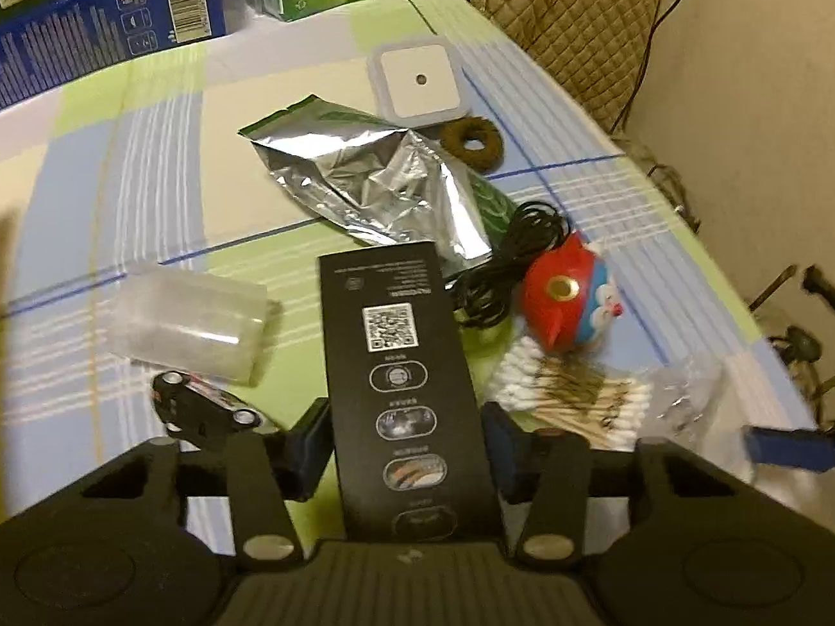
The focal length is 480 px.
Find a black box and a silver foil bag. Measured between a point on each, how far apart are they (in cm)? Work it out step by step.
Black box: pixel (406, 382), depth ≈ 14.1 cm
Silver foil bag: pixel (376, 184), depth ≈ 26.0 cm
Offset across the image ≈ 8.9 cm
Depth offset = 26.0 - 14.1 = 11.9 cm
Total distance = √(offset across the image² + depth offset²) = √(8.9² + 11.9²) = 14.9 cm
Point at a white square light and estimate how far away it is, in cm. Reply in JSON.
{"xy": [418, 80], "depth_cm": 30.6}
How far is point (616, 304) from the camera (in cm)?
19.4
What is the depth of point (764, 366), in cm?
24.3
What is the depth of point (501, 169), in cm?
31.7
